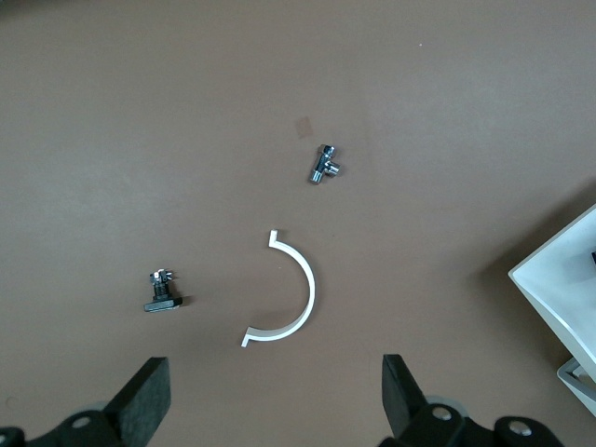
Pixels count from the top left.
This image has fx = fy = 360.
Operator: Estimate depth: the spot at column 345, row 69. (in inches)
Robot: 21
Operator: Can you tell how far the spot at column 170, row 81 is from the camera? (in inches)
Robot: 22
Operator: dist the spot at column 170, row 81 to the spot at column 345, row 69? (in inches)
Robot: 11
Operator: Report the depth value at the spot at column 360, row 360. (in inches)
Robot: 23
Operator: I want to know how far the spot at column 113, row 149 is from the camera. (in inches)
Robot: 22
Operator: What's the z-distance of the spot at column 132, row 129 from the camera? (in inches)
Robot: 22
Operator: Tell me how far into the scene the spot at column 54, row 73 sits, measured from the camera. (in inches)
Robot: 22
